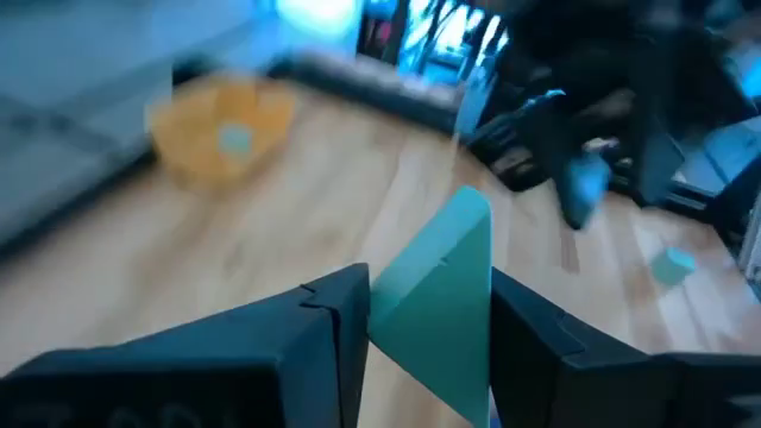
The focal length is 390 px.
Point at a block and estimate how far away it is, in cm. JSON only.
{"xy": [672, 265], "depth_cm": 45.5}
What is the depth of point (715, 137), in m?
0.185
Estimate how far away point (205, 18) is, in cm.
292.4
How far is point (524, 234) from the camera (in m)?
0.472
